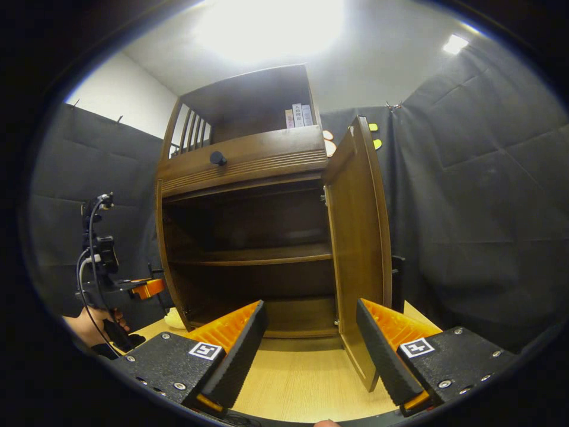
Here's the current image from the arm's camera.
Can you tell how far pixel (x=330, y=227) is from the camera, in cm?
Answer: 44.5 cm
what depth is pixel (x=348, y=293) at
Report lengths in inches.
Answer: 13.3 in
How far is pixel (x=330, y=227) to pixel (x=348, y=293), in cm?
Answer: 18.2 cm
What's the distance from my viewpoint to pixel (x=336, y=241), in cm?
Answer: 41.1 cm
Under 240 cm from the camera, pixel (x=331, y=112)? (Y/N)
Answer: Y
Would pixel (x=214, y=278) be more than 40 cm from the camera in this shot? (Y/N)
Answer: Y
